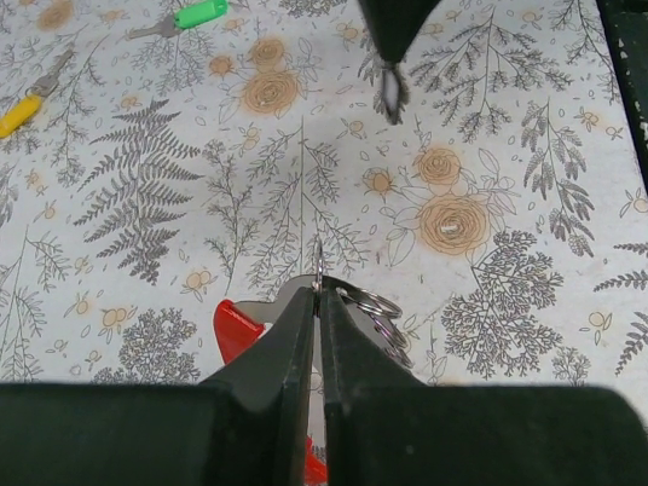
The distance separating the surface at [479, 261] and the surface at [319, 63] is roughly 19.2 centimeters.
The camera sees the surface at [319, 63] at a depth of 35.2 centimeters.
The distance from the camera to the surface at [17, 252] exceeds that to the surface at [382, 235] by 5.5 centimeters.
